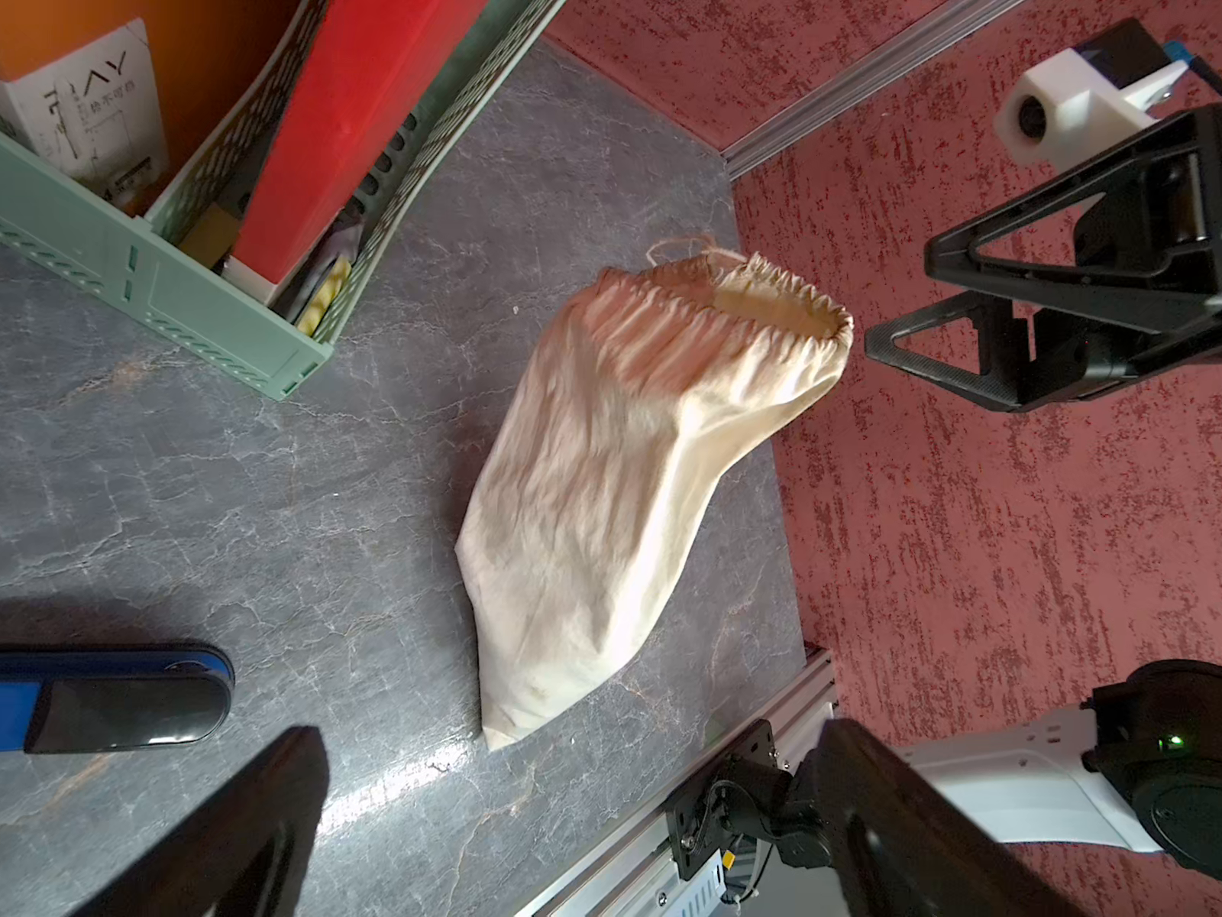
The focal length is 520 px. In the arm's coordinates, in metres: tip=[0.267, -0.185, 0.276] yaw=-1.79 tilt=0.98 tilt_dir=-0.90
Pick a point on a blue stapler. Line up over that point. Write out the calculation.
Blue stapler: pixel (19, 692)
Going straight down, the gripper lands at: (242, 643)
Gap right in the picture ≈ -0.081 m
Gap up in the picture ≈ -0.008 m
Picture right, in the arm's axes = (cos(yaw), sin(yaw)) = (cos(-1.79), sin(-1.79)) = (-0.217, -0.976)
Picture up, in the arm's axes = (-sin(yaw), cos(yaw)) = (0.976, -0.217)
Move = gap right * picture right + gap up * picture up = -0.081 * (-0.217, -0.976) + (-0.008) * (0.976, -0.217) = (0.010, 0.081) m
Target = tip + move = (0.267, -0.185) + (0.010, 0.081) = (0.277, -0.104) m
Distance to move = sqrt(0.010^2 + 0.081^2) = 0.082 m
Lined up already (within 0.02 m)? 0.082 >= 0.02, so no
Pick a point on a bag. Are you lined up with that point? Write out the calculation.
Bag: pixel (686, 354)
Going straight down, the gripper lands at: (242, 643)
Gap right in the picture ≈ 0.103 m
Gap up in the picture ≈ 0.117 m
Picture right, in the arm's axes = (cos(yaw), sin(yaw)) = (cos(-1.79), sin(-1.79)) = (-0.217, -0.976)
Picture up, in the arm's axes = (-sin(yaw), cos(yaw)) = (0.976, -0.217)
Move = gap right * picture right + gap up * picture up = 0.103 * (-0.217, -0.976) + 0.117 * (0.976, -0.217) = (0.092, -0.126) m
Target = tip + move = (0.267, -0.185) + (0.092, -0.126) = (0.359, -0.311) m
Distance to move = sqrt(0.092^2 + (-0.126)^2) = 0.156 m
Lined up (within 0.02 m)? 0.156 >= 0.02, so no
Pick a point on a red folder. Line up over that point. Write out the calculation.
Red folder: pixel (386, 43)
Going straight down, the gripper lands at: (242, 643)
Gap right in the picture ≈ -0.035 m, ignoring height (the point only appears right of the landing spot because of the viewpoint)
Gap up in the picture ≈ 0.150 m
Picture right, in the arm's axes = (cos(yaw), sin(yaw)) = (cos(-1.79), sin(-1.79)) = (-0.217, -0.976)
Picture up, in the arm's axes = (-sin(yaw), cos(yaw)) = (0.976, -0.217)
Move = gap right * picture right + gap up * picture up = -0.035 * (-0.217, -0.976) + 0.150 * (0.976, -0.217) = (0.154, 0.002) m
Target = tip + move = (0.267, -0.185) + (0.154, 0.002) = (0.421, -0.183) m
Distance to move = sqrt(0.154^2 + 0.002^2) = 0.154 m
Lined up already (within 0.02 m)? 0.154 >= 0.02, so no
